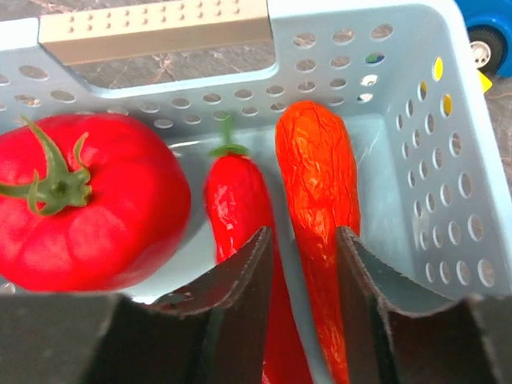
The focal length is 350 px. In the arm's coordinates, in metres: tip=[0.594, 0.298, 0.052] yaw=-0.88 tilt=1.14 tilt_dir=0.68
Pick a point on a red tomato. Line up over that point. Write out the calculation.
Red tomato: at (74, 200)
Spot straight below the gripper: (304, 232)
Offset right in the image ~ -0.082 m
Offset up in the image ~ 0.007 m
Image right, in the arm's axes = (cos(yaw), sin(yaw)) = (cos(-0.88), sin(-0.88)) = (0.637, -0.771)
Image up, in the arm's axes = (-sin(yaw), cos(yaw)) = (0.771, 0.637)
Move = offset right * image right + offset up * image up = -0.082 * (0.637, -0.771) + 0.007 * (0.771, 0.637) = (-0.047, 0.068) m
New position = tip + move = (0.594, 0.298) + (-0.047, 0.068) = (0.547, 0.366) m
Distance to move = sqrt((-0.047)**2 + 0.068**2) = 0.083 m
Lined up already (within 0.02 m)? 0.083 >= 0.02, so no
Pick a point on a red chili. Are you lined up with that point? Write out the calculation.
Red chili: at (238, 200)
Spot straight below the gripper: (304, 232)
Offset right in the image ~ -0.029 m
Offset up in the image ~ 0.014 m
Image right, in the arm's axes = (cos(yaw), sin(yaw)) = (cos(-0.88), sin(-0.88)) = (0.637, -0.771)
Image up, in the arm's axes = (-sin(yaw), cos(yaw)) = (0.771, 0.637)
Move = offset right * image right + offset up * image up = -0.029 * (0.637, -0.771) + 0.014 * (0.771, 0.637) = (-0.008, 0.031) m
New position = tip + move = (0.594, 0.298) + (-0.008, 0.031) = (0.586, 0.329) m
Distance to move = sqrt((-0.008)**2 + 0.031**2) = 0.032 m
Lined up (within 0.02 m)? 0.032 >= 0.02, so no
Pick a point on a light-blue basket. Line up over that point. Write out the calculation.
Light-blue basket: at (450, 159)
Spot straight below the gripper: (304, 232)
Offset right in the image ~ 0.055 m
Offset up in the image ~ 0.023 m
Image right, in the arm's axes = (cos(yaw), sin(yaw)) = (cos(-0.88), sin(-0.88)) = (0.637, -0.771)
Image up, in the arm's axes = (-sin(yaw), cos(yaw)) = (0.771, 0.637)
Move = offset right * image right + offset up * image up = 0.055 * (0.637, -0.771) + 0.023 * (0.771, 0.637) = (0.053, -0.028) m
New position = tip + move = (0.594, 0.298) + (0.053, -0.028) = (0.647, 0.270) m
Distance to move = sqrt(0.053**2 + (-0.028)**2) = 0.060 m
Lined up already (within 0.02 m)? 0.060 >= 0.02, so no
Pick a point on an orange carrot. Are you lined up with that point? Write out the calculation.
Orange carrot: at (318, 176)
Spot straight below the gripper: (304, 232)
Offset right in the image ~ 0.006 m
Offset up in the image ~ 0.023 m
Image right, in the arm's axes = (cos(yaw), sin(yaw)) = (cos(-0.88), sin(-0.88)) = (0.637, -0.771)
Image up, in the arm's axes = (-sin(yaw), cos(yaw)) = (0.771, 0.637)
Move = offset right * image right + offset up * image up = 0.006 * (0.637, -0.771) + 0.023 * (0.771, 0.637) = (0.022, 0.010) m
New position = tip + move = (0.594, 0.298) + (0.022, 0.010) = (0.616, 0.308) m
Distance to move = sqrt(0.022**2 + 0.010**2) = 0.024 m
Lined up (within 0.02 m)? 0.024 >= 0.02, so no
